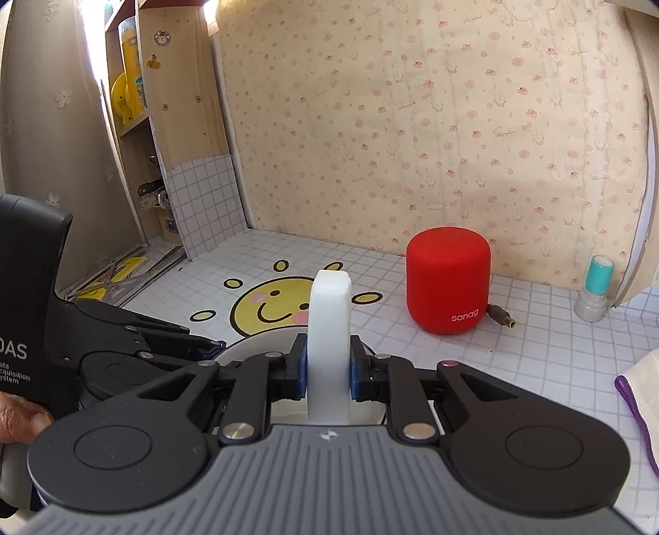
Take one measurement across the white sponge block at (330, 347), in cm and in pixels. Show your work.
Actual size ≈ 1.5 cm
Edge pixels: (307, 347), (349, 347)
Size in pixels = 349 - 307 = 42 px
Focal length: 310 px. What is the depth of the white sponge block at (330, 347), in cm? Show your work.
Depth = focal length · actual size / size in pixels = 310 · 1.5 / 42 = 11.1 cm
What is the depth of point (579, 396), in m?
0.168
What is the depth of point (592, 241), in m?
0.242
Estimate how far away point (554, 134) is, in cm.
21.9
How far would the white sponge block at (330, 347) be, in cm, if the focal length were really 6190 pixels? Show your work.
Depth = focal length · actual size / size in pixels = 6190 · 1.5 / 42 = 221.1 cm
